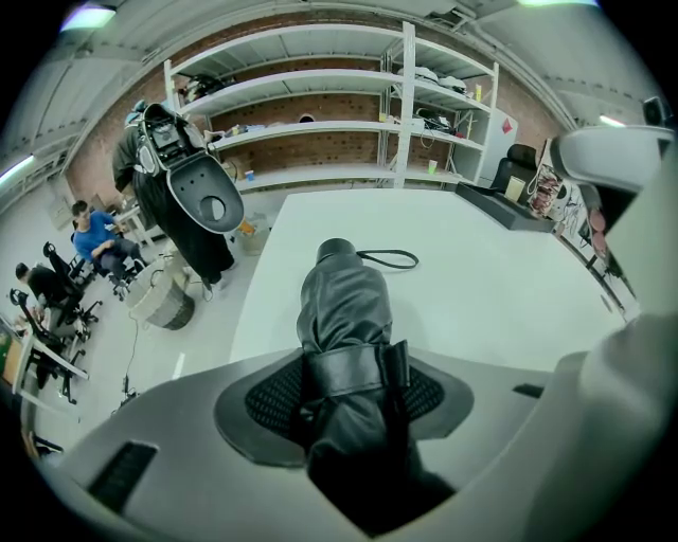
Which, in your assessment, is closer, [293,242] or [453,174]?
[293,242]

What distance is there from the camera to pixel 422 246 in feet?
0.70

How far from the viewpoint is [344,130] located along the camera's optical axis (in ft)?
4.66

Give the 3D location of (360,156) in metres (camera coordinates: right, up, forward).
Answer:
(0.229, 1.357, 1.678)

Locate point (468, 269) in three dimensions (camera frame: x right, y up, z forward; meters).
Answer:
(0.166, 0.000, 0.177)

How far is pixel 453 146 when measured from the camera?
1503 mm

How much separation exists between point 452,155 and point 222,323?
3.03 metres

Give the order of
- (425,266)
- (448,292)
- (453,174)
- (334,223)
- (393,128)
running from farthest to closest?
1. (453,174)
2. (393,128)
3. (334,223)
4. (425,266)
5. (448,292)

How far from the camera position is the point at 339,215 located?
28.6cm

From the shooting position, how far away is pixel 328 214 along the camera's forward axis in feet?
0.95

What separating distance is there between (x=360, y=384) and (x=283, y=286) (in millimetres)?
126

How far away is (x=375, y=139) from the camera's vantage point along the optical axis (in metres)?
1.54

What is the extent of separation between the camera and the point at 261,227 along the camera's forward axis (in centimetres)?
130.9

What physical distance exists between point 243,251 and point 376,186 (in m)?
1.72

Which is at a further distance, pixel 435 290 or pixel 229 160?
pixel 229 160

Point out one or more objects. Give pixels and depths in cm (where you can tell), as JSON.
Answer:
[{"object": "strap", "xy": [342, 371], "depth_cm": 7.2}, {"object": "umbrella", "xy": [344, 312]}]

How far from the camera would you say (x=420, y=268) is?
0.594 ft

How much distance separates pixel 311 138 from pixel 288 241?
1912mm
